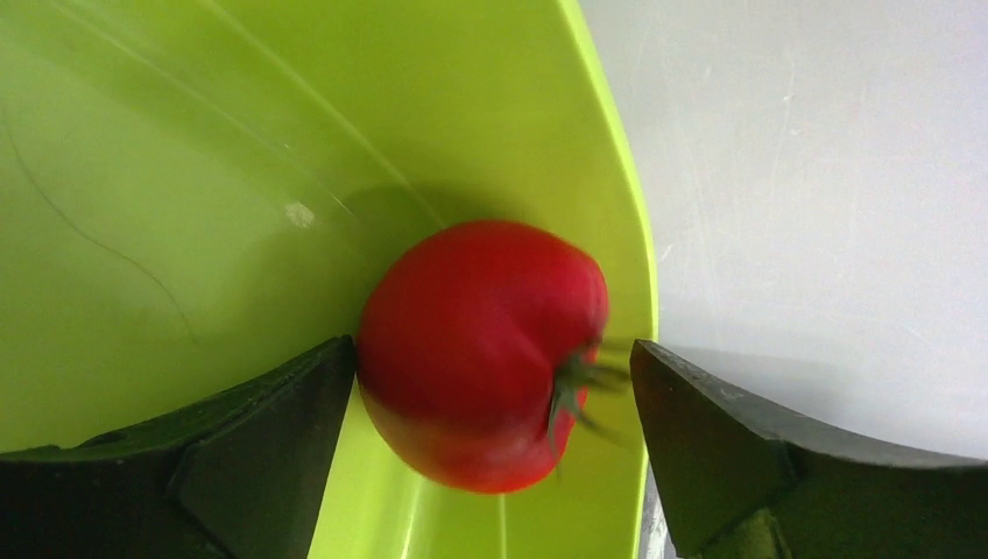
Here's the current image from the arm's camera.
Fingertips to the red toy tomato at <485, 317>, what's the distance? Measured at the fingertips, my distance to the red toy tomato at <485, 317> is 1.0 in.
